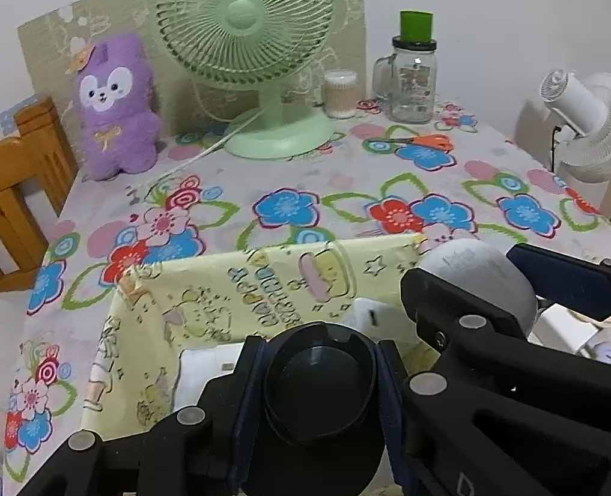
distance from the black cap near column 317, row 418 to the yellow box near column 217, row 289	145mm
sensor-to-yellow box near column 217, row 289 distance	230mm
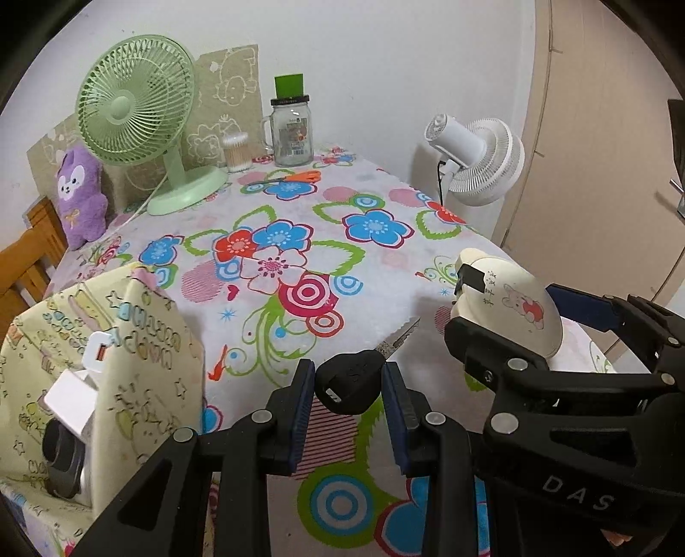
distance from the flowered tablecloth near column 299, row 222 to the cotton swab box near column 236, row 150	284mm
sensor-to-green lid near column 289, row 86 distance	345mm
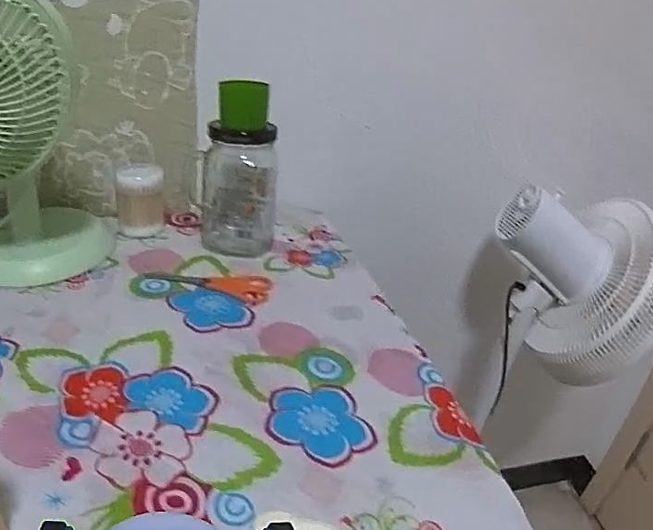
distance from point column 8, row 74 to point column 376, row 477	412mm
sensor-to-point column 376, row 477 distance	361mm
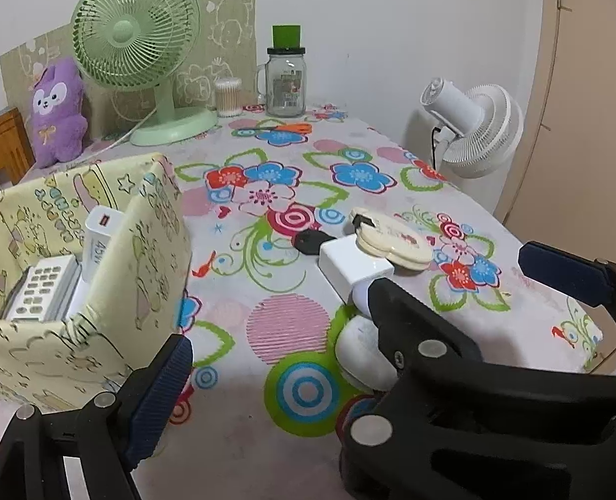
distance from the yellow cartoon-print fabric box near column 40, row 337 to the white keypad remote near column 40, row 292	147mm
sensor-to-white power bank near column 100, row 237 distance	165mm
